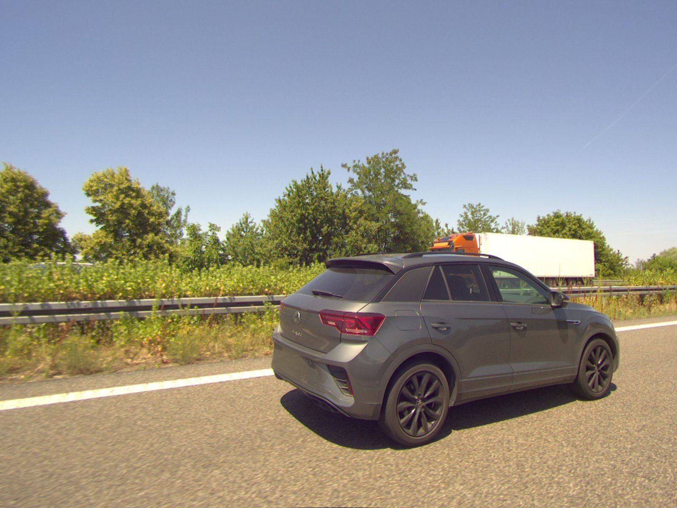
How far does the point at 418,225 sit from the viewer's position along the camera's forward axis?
4114 cm

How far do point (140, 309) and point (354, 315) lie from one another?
1.43 m

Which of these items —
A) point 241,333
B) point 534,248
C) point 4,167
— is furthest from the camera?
point 534,248

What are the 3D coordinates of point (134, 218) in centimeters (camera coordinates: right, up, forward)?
(-1418, 239, 2906)

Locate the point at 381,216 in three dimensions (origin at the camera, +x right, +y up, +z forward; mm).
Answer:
(4613, 3792, 44221)

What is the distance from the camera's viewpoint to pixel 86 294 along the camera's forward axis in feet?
22.5

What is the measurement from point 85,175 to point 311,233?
17578 mm

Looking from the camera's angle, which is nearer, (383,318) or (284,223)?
(383,318)

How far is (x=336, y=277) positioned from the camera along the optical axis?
3.22 m

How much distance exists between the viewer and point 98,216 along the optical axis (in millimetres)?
28996

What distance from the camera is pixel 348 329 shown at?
3.07 meters

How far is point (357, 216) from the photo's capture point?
125ft

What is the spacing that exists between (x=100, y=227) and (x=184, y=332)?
1187 inches

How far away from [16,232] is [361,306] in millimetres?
30009

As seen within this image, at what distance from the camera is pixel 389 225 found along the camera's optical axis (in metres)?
38.0

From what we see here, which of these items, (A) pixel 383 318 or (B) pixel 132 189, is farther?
(B) pixel 132 189

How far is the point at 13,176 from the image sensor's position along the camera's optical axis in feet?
82.7

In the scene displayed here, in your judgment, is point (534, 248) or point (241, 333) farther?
point (534, 248)

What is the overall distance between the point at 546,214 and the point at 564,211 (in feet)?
8.42

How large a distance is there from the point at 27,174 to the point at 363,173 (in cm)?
2798

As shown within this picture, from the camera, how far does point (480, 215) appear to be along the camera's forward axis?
47292 mm

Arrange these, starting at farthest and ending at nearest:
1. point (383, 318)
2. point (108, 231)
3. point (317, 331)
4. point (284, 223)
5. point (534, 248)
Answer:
1. point (284, 223)
2. point (534, 248)
3. point (108, 231)
4. point (383, 318)
5. point (317, 331)

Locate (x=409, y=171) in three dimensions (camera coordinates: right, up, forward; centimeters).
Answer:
(731, 809, 4277)
